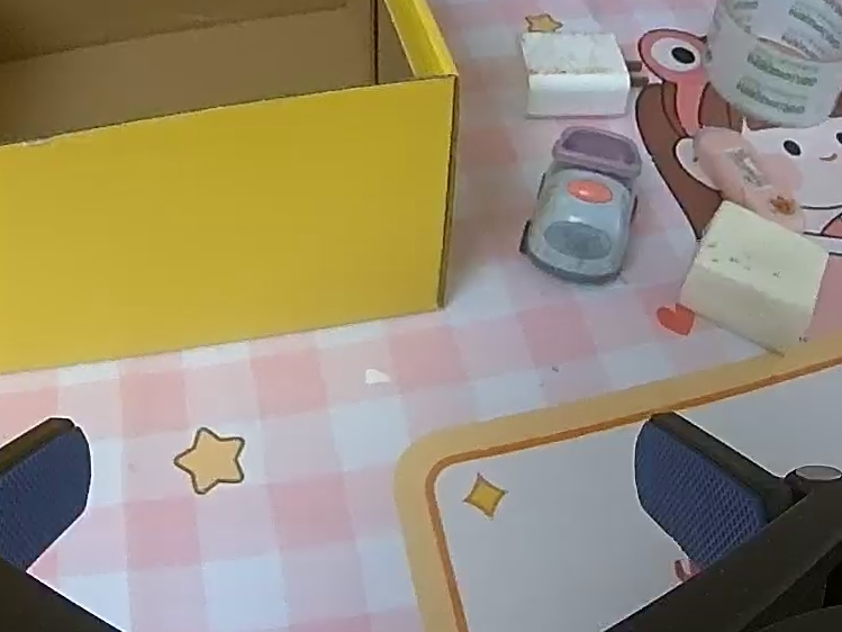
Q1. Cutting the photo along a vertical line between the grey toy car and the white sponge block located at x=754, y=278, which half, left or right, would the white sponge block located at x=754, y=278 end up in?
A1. right

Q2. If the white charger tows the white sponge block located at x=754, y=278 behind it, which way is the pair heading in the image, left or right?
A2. left

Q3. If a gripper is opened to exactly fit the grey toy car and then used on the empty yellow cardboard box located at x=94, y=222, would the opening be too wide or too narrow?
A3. too narrow

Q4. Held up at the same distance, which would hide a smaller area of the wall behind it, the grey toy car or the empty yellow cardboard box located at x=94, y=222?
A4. the grey toy car

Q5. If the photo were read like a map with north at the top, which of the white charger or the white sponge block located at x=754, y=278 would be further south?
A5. the white sponge block

